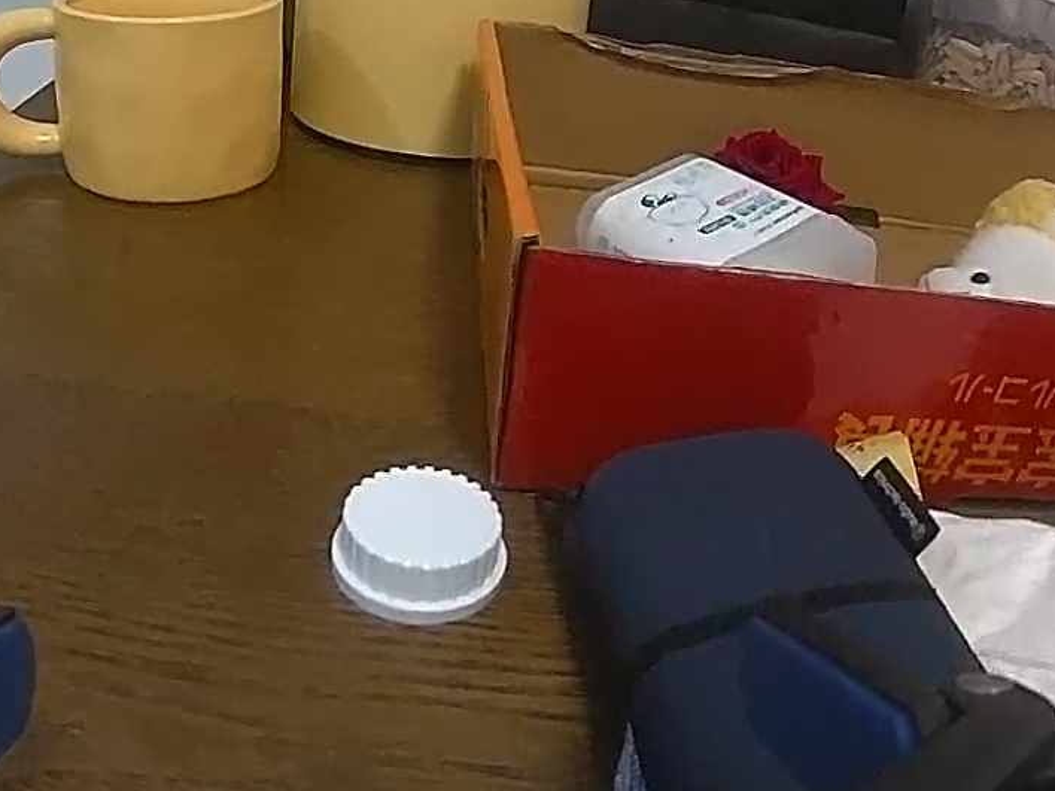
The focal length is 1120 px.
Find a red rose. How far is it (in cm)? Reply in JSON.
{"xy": [781, 152], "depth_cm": 43.7}
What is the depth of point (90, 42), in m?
0.41
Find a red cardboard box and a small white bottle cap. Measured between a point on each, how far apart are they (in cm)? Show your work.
Red cardboard box: at (607, 353), depth ~ 26.5 cm
Small white bottle cap: at (416, 548), depth ~ 24.4 cm
Gap across the image ~ 6.3 cm
Depth gap = 26.5 - 24.4 = 2.1 cm
Total distance = sqrt(gap across the image**2 + depth gap**2) = sqrt(6.3**2 + 2.1**2) = 6.6 cm
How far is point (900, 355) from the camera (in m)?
0.26
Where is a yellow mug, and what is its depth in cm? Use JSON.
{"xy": [169, 64], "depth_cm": 41.1}
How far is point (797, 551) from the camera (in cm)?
21.4
